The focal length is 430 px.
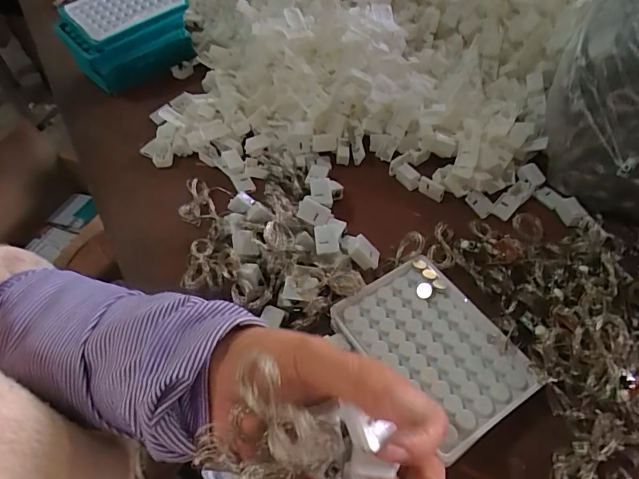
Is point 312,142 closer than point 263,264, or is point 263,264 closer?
point 263,264

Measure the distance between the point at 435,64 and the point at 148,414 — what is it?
0.477 metres

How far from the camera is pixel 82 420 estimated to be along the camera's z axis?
24.8cm

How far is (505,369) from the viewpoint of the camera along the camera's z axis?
298 mm

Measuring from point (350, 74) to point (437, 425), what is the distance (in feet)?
1.260

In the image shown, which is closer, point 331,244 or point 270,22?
point 331,244

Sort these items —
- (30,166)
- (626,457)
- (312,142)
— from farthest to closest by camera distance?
(30,166) > (312,142) > (626,457)

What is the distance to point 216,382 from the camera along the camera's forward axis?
0.728 feet

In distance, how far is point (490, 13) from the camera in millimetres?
547

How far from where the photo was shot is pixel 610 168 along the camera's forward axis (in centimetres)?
38.3

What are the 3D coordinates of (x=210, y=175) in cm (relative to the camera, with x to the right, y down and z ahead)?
(-11.9, -7.0, 47.1)

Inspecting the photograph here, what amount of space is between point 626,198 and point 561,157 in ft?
0.233

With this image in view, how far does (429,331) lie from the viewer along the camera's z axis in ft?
1.045

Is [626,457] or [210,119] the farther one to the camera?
[210,119]

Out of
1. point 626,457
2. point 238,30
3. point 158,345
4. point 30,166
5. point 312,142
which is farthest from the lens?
point 30,166

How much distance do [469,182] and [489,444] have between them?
0.238 meters

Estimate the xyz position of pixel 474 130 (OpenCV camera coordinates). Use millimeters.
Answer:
(164, -116, 449)

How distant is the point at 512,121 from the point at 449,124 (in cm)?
7.2

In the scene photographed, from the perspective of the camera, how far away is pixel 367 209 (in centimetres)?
43.3

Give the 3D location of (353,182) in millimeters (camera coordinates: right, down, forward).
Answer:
(37, -60, 452)

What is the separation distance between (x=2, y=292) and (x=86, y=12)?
1.400 ft

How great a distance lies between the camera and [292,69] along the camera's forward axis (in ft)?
1.650

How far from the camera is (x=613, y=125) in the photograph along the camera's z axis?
39.0 cm
